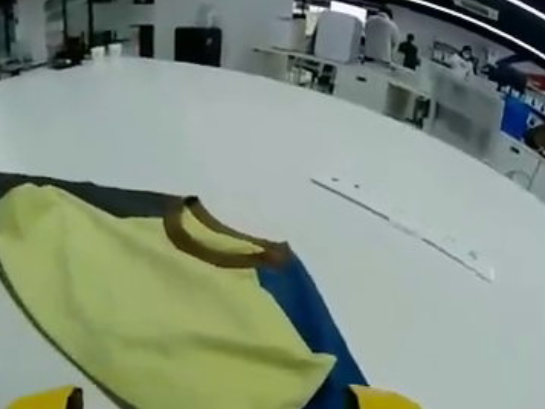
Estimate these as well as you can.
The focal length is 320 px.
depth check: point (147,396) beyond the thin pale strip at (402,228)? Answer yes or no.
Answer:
no
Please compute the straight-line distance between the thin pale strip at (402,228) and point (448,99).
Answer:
roughly 155.6 cm
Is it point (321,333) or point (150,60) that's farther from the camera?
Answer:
Point (150,60) sits farther back.
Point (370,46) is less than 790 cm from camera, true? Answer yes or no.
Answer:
yes
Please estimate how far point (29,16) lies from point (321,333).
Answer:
Estimated: 689.3 cm.
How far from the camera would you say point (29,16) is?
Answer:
Roughly 400.9 cm from the viewpoint.
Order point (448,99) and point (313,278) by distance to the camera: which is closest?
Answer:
Point (313,278) is nearer the lens.
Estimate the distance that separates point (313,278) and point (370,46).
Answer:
I'd say 385.9 cm.
